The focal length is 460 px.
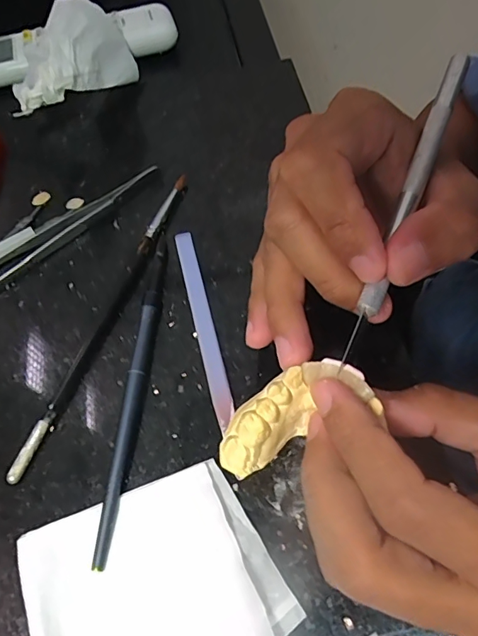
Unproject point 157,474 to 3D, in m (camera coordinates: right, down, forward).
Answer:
(-0.036, 0.070, 0.205)

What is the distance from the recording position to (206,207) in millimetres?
277

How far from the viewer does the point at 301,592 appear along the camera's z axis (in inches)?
7.16

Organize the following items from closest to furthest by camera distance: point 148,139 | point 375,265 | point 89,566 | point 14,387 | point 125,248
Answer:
point 375,265, point 89,566, point 14,387, point 125,248, point 148,139

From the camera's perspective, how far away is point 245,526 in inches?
7.55

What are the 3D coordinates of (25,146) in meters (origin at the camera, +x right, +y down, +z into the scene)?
(-0.145, -0.117, 0.313)

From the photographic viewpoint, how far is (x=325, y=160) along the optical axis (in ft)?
0.46

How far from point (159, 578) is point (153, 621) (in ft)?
0.05

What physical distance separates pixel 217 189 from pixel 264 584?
213mm

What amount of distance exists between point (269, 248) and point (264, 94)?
0.20m

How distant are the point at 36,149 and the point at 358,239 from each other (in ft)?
0.84

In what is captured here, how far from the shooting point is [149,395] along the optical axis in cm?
22.4

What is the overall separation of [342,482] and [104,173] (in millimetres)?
244

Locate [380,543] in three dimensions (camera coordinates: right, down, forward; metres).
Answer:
(0.040, 0.063, 0.129)

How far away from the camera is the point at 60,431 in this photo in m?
0.22

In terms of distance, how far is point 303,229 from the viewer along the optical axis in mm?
156

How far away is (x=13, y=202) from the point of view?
0.28 metres

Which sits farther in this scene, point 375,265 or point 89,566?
point 89,566

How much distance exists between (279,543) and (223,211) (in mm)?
181

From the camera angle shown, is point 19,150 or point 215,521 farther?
point 19,150

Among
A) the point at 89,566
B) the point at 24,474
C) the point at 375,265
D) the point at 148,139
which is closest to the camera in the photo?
the point at 375,265

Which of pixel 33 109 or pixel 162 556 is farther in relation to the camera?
pixel 33 109

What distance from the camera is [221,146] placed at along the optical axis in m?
0.30
